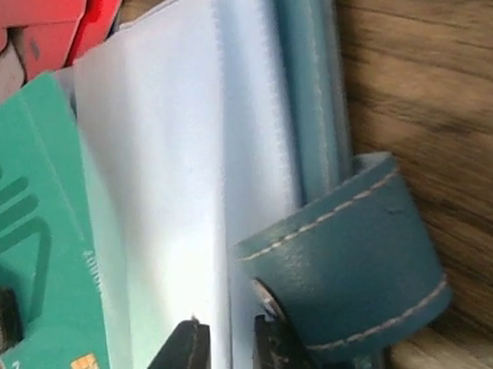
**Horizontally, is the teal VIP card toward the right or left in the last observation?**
left

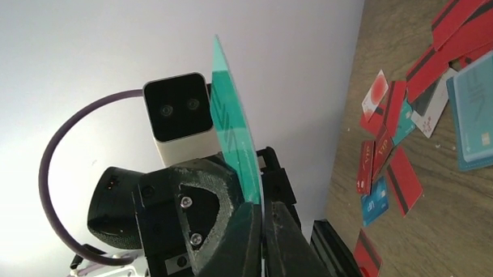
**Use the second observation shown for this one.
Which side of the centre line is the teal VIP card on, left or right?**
right

